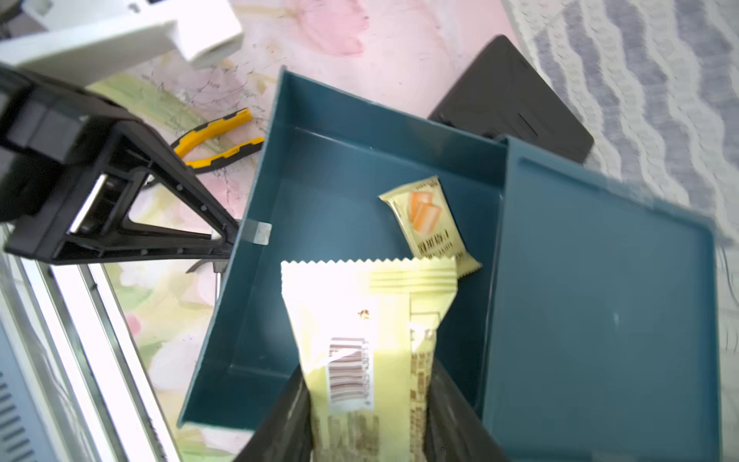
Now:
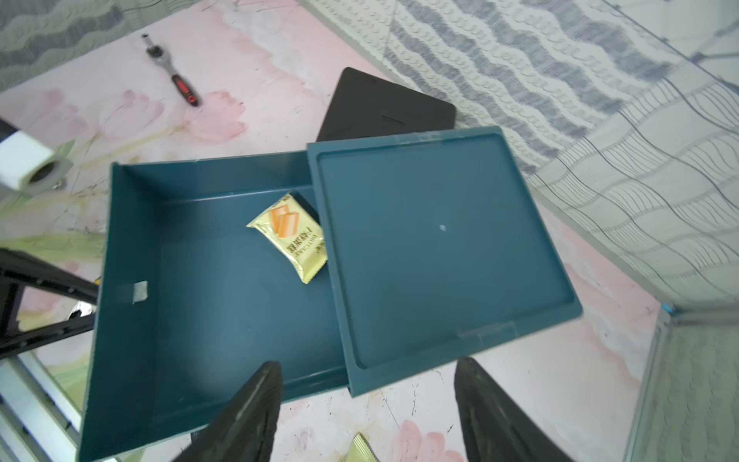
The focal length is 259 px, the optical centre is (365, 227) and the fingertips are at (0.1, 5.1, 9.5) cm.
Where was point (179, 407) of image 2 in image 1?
[257, 364]
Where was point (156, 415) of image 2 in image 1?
[233, 363]
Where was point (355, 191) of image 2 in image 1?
[539, 224]
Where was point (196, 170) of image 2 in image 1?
[347, 107]
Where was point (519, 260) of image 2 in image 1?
[676, 394]
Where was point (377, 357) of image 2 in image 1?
[508, 443]
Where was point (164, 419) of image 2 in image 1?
[240, 371]
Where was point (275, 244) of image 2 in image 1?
[405, 235]
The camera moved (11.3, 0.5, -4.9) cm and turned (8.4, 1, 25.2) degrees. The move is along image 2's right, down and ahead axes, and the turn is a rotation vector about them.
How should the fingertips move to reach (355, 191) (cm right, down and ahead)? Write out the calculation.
Match in image 1: (539, 224)
Lens distortion: small
Corrected for the turn = (539, 224) rotated by (-8.4, -1, -25.2) degrees = (521, 189)
Shift in x = 521 - 355 = 166 px
Pixels from centre = 521 - 365 = 156 px
Depth = (focal length * move right - pixels from centre * move ahead) / shift = (259 * 11.3 - 156 * (-4.9)) / 166 = (2926.7 - (-764.4)) / 166 = 3691.1 / 166 = 22.2 cm
Right of the camera ~ -0.9 cm
Down from the camera ~ -2.8 cm
Offset = (right, down, depth) - fingertips = (-0.9, -2.8, 22.2) - (0.1, 5.1, 9.5) = (-1.0, -7.9, 12.7) cm
Between the fingers? no
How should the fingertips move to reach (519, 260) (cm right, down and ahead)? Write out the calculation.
Match in image 1: (676, 394)
Lens distortion: small
Corrected for the turn = (676, 394) rotated by (-8.4, -1, -25.2) degrees = (737, 285)
Shift in x = 737 - 519 = 218 px
Pixels from centre = 737 - 365 = 372 px
Depth = (focal length * move right - pixels from centre * move ahead) / shift = (259 * 11.3 - 372 * (-4.9)) / 218 = (2926.7 - (-1822.8)) / 218 = 4749.5 / 218 = 21.8 cm
Right of the camera ~ 12.9 cm
Down from the camera ~ 2.6 cm
Offset = (right, down, depth) - fingertips = (12.9, 2.6, 21.8) - (0.1, 5.1, 9.5) = (12.8, -2.5, 12.3) cm
Between the fingers? no
